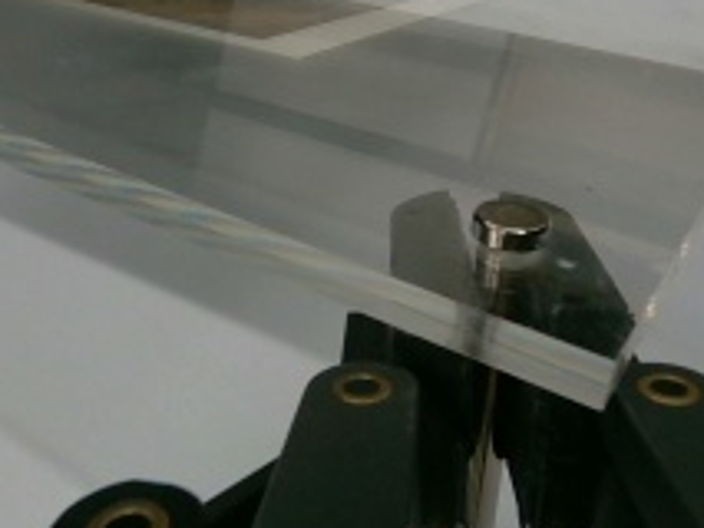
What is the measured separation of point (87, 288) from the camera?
222 mm

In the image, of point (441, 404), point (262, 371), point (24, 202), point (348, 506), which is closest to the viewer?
point (348, 506)

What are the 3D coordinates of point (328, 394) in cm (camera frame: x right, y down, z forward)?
(-0.2, 1.3, 7.3)

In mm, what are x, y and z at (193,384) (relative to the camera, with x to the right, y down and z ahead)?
(-41, 31, 193)

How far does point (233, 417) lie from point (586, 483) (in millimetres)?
121

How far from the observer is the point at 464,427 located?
0.08 metres

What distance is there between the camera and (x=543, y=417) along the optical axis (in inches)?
3.00

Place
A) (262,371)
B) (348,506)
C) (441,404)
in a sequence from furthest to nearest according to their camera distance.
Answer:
(262,371)
(441,404)
(348,506)

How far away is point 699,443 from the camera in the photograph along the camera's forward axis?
62 millimetres

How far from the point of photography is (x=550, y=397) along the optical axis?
7.6 cm

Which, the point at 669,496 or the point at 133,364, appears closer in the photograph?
the point at 669,496

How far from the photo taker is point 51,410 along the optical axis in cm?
19.7

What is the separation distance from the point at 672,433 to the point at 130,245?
19.3cm

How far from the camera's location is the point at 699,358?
0.544 feet

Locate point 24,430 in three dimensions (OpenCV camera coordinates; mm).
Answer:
(-84, 43, 195)

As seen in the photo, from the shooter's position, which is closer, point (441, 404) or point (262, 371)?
point (441, 404)

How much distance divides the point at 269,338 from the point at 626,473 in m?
0.14

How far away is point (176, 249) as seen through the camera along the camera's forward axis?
0.737 feet

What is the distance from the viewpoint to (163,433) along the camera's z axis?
0.608 feet

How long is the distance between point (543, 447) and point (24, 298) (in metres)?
0.19

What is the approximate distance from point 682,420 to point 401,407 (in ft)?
0.09

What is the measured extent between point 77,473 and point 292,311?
66mm

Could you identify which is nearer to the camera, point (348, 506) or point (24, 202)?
point (348, 506)
